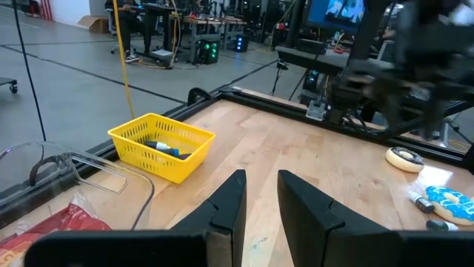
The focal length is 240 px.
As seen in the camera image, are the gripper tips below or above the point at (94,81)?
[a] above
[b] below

[b]

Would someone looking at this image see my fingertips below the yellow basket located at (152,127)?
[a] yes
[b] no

[a]

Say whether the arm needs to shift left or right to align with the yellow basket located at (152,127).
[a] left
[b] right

[a]

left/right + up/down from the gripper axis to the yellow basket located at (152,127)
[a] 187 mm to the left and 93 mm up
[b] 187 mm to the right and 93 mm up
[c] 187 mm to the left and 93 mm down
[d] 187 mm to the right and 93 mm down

[c]

